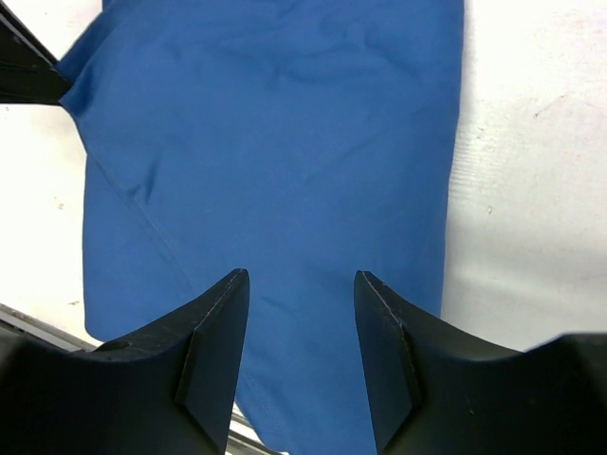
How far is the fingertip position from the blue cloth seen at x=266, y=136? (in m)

0.138

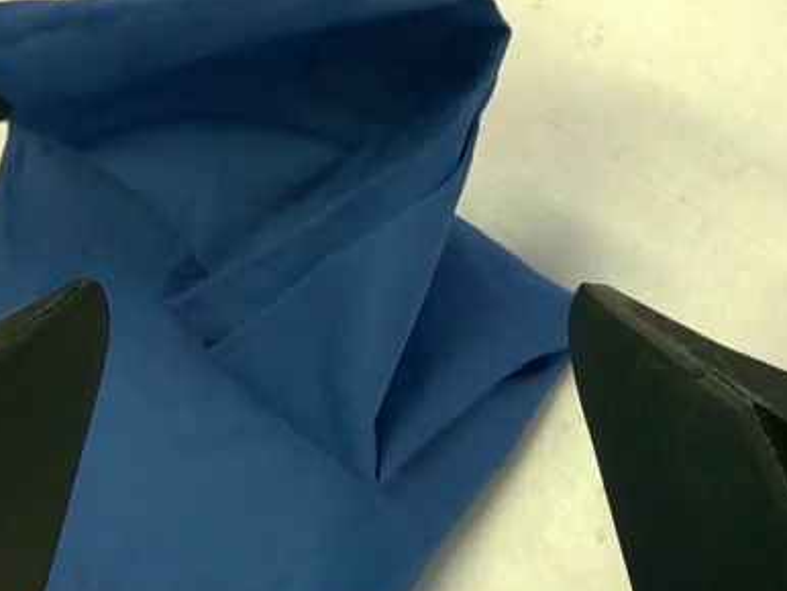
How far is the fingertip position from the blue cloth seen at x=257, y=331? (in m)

0.158

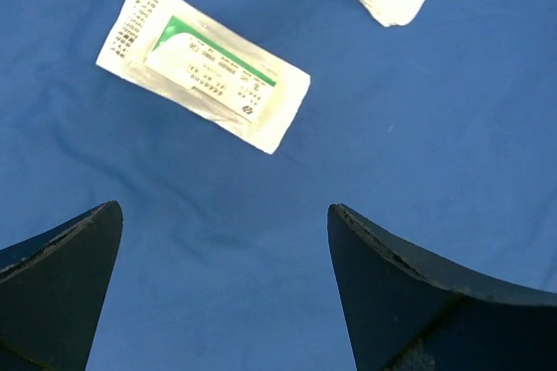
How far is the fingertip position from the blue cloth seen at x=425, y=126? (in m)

0.209

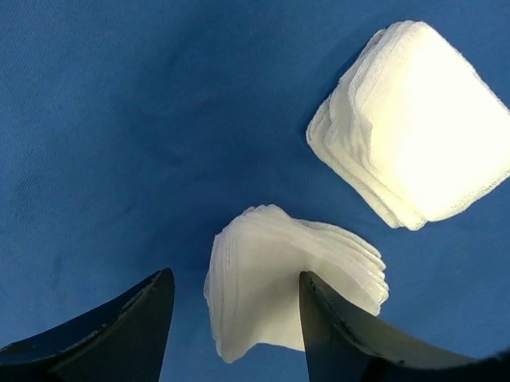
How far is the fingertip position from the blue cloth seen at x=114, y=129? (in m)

0.073

